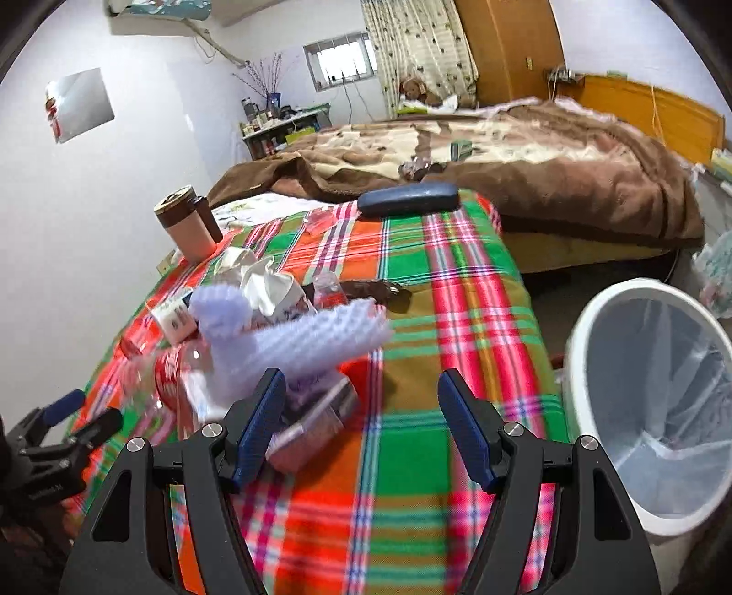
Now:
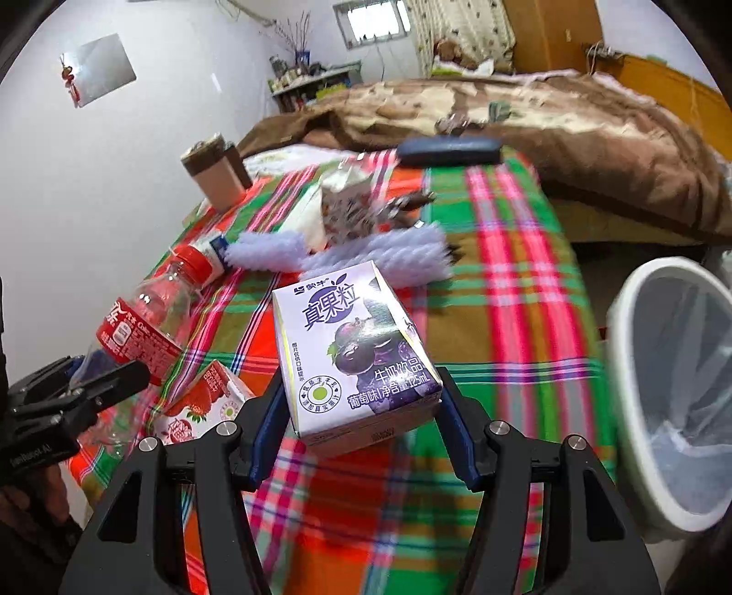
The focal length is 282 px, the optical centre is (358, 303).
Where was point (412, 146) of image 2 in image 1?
[373, 197]
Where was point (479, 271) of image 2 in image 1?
[433, 321]
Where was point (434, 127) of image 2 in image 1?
[397, 171]
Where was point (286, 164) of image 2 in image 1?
[255, 214]
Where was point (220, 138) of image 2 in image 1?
[191, 191]
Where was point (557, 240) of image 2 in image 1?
[511, 283]
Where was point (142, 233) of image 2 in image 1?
[117, 278]
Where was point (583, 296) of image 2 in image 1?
[536, 336]
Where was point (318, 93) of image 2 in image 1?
[288, 136]
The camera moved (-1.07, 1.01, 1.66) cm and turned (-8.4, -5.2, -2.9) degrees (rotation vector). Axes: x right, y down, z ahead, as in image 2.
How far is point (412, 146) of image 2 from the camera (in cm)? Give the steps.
Same point in image 1: (373, 197)
Lens distortion: too large to triangulate
Depth by eye ≈ 33.6 cm
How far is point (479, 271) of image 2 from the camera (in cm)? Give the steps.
Same point in image 1: (433, 321)
Lens distortion: too large to triangulate
Depth by eye ≈ 19.4 cm
